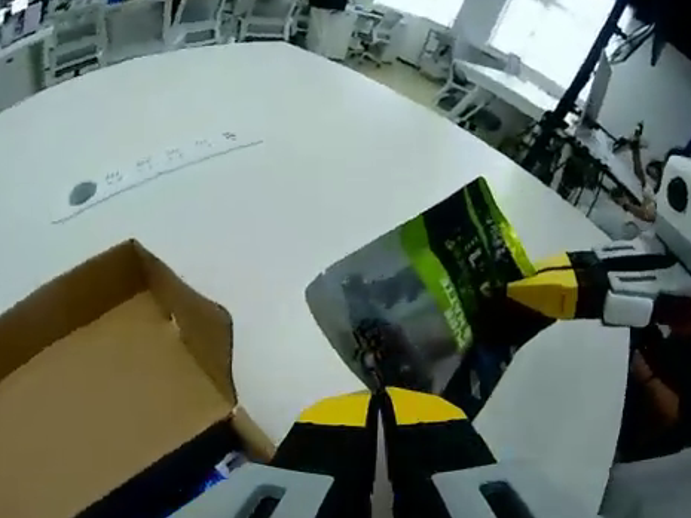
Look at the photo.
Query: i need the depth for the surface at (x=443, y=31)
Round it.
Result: 3.76 meters.
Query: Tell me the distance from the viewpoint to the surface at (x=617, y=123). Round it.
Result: 2.66 meters.
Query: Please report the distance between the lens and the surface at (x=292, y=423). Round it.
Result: 0.18 meters.
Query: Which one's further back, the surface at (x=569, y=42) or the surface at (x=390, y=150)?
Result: The surface at (x=569, y=42).
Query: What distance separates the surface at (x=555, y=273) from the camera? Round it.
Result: 0.16 meters.
